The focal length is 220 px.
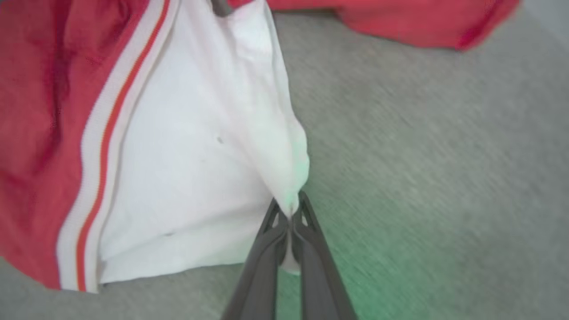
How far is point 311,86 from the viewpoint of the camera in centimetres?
11.9

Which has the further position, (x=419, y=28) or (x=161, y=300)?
(x=419, y=28)

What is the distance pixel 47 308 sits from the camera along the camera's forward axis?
99 mm

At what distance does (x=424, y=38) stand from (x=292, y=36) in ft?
0.265

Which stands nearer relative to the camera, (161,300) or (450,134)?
(161,300)

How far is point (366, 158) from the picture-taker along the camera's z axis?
4.56 inches

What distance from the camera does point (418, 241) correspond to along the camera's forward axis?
0.112m

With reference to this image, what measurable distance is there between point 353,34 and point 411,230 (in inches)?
4.57

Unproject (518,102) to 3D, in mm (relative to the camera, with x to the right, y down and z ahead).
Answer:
(156, -37, 138)

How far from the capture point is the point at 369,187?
11.4cm

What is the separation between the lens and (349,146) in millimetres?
116

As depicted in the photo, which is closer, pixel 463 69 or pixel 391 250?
pixel 391 250

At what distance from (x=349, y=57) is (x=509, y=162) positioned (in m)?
0.117

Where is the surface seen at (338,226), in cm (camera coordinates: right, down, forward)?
(2.8, 3.4, 10.9)

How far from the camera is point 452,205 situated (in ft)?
0.385

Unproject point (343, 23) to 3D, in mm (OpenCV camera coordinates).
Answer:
(36, -81, 131)

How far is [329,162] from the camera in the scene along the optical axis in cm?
11.3

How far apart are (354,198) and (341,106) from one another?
1.95 inches

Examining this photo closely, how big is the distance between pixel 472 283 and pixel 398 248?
0.157ft

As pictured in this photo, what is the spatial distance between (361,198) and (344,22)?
0.104 m

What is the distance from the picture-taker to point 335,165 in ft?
0.373
